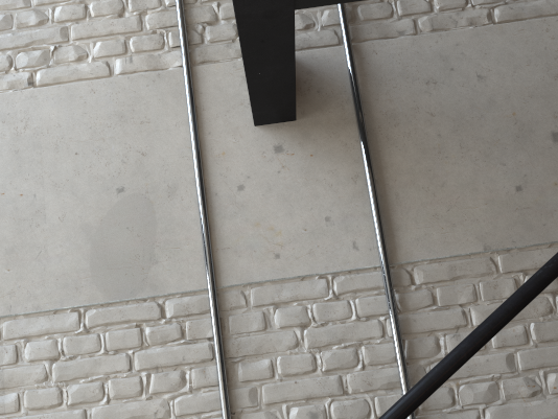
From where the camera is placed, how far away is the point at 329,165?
10.3 ft

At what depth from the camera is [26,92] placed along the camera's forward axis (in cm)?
321

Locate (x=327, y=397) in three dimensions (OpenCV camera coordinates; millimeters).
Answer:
(153, 592, 3015)

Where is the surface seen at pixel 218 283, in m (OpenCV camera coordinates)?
(-0.20, 0.24, 3.08)

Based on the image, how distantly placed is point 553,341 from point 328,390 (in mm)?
732

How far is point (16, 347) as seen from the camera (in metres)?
3.06

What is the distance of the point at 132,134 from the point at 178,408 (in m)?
0.92

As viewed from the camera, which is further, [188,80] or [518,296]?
[188,80]

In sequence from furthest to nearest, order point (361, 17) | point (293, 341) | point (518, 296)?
1. point (361, 17)
2. point (293, 341)
3. point (518, 296)

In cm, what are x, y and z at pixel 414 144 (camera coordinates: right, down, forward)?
(46, -22, 315)

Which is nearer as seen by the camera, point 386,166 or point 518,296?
point 518,296

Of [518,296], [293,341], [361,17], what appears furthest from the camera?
[361,17]

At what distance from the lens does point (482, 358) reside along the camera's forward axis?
119 inches

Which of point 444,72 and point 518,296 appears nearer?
point 518,296

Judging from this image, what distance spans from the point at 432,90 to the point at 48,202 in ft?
4.49

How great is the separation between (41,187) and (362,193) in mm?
1092

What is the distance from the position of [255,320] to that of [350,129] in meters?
0.72

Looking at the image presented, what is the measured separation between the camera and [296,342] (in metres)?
3.04

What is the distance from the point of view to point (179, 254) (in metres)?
3.10

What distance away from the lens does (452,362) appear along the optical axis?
2103 millimetres

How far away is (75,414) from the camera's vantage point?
3.01m

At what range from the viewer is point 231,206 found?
3123 mm

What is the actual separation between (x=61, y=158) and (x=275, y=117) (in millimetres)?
754
